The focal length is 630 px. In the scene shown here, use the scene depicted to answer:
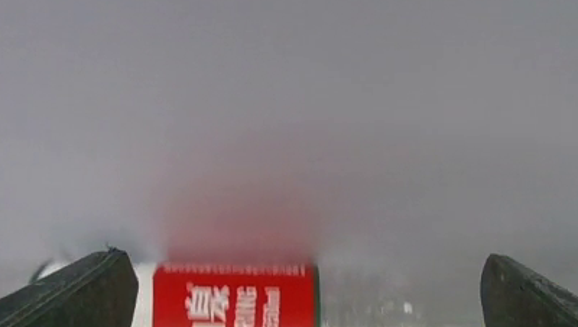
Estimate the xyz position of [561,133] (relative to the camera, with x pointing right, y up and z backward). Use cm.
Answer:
(7.5, 0.8, -16.8)

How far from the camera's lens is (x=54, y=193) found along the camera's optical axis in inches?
7.73

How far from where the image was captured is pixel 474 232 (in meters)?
0.206

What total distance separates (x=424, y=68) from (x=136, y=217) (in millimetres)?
106

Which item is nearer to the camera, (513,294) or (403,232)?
(513,294)

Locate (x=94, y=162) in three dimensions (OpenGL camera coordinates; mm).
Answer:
(-55, 0, -184)

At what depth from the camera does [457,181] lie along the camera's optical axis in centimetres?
18.6

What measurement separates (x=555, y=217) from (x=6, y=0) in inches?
6.61

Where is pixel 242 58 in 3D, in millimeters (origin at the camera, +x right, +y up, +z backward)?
(-11, 24, -150)

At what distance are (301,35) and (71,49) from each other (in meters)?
0.054

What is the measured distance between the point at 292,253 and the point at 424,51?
9.7 cm

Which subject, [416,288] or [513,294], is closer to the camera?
[513,294]

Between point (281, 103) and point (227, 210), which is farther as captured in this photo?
point (227, 210)

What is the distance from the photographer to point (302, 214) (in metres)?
0.202

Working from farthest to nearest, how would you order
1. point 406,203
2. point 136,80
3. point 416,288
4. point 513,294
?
1. point 416,288
2. point 406,203
3. point 136,80
4. point 513,294

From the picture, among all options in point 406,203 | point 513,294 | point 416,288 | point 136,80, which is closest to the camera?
point 513,294

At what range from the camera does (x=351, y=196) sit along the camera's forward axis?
19.3 cm

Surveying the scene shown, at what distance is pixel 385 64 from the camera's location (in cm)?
15.0

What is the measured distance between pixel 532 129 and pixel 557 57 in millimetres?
27

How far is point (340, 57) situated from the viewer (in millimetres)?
148

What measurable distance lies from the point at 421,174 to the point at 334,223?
0.118 ft

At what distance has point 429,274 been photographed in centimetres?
22.5

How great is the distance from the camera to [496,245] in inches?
8.39
